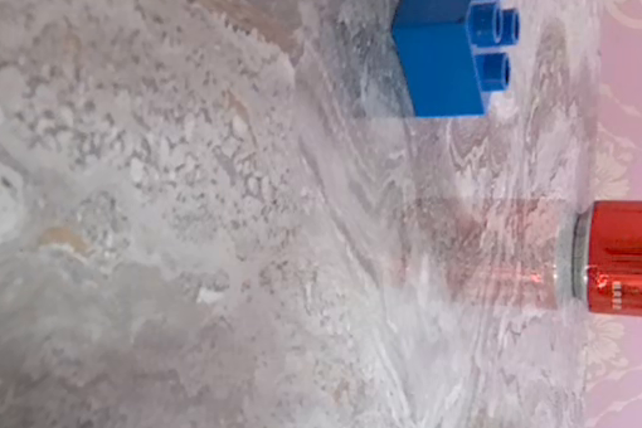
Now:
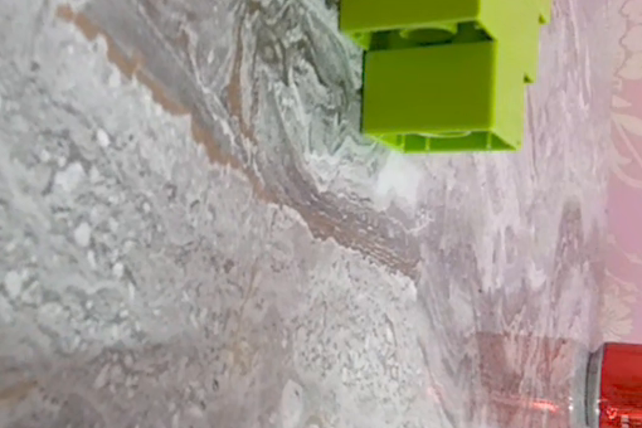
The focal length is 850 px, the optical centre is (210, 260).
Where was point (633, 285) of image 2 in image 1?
[630, 140]
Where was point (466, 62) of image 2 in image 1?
out of view
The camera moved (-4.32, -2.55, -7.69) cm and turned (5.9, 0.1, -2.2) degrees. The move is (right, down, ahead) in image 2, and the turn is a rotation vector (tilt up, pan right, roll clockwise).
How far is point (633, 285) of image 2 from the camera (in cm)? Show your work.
Same point in image 1: (630, 140)
Lens distortion: small, but non-square pixels can throw off triangulation
Depth by eye ≈ 71.9 cm
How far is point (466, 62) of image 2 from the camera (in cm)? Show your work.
Same point in image 1: out of view, so can't triangulate
Depth by eye ≈ 19.4 cm
